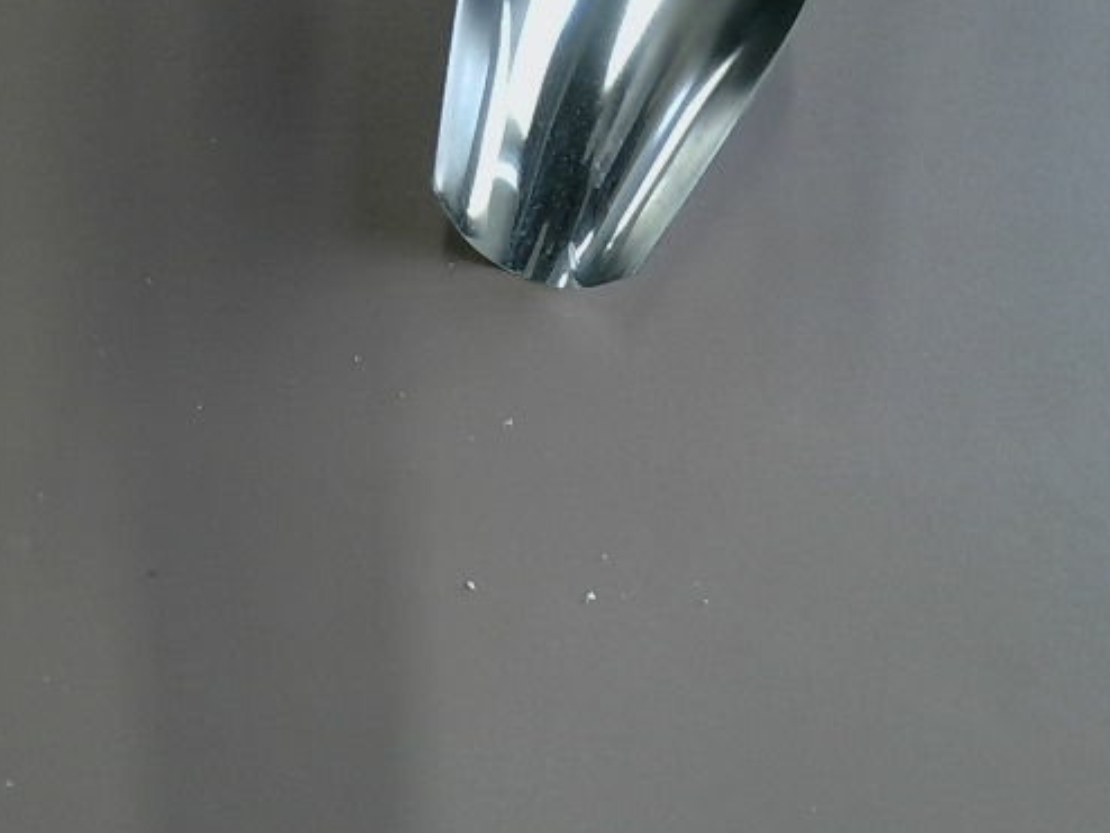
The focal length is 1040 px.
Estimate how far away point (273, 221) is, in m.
0.34
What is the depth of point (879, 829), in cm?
34.4
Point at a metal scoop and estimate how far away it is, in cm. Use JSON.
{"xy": [614, 43], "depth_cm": 30.7}
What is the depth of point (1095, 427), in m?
0.33
